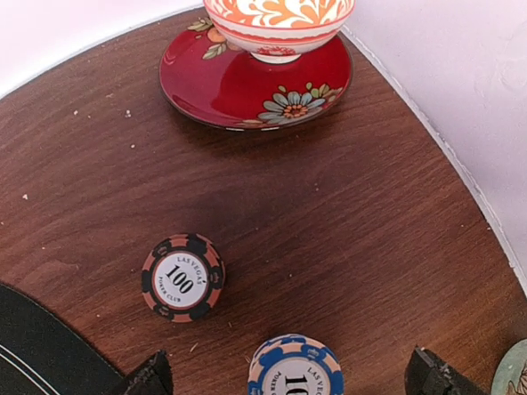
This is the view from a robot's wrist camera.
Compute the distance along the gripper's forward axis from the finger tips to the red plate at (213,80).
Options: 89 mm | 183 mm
183 mm
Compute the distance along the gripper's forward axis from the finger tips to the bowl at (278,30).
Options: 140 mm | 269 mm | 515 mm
140 mm
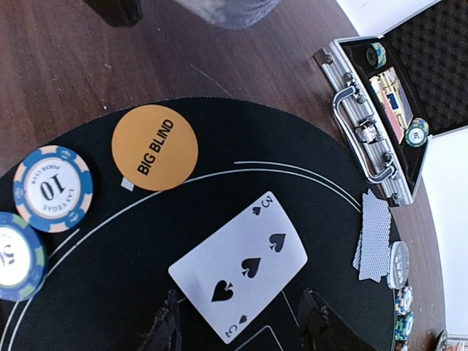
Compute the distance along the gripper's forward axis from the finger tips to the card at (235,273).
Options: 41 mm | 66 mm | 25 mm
41 mm
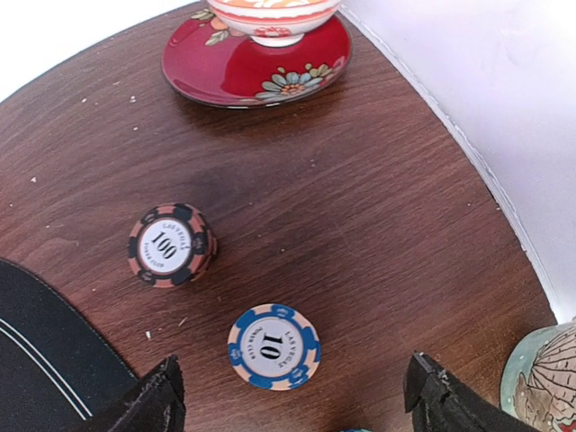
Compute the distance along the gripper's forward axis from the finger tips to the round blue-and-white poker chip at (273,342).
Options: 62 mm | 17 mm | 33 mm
33 mm
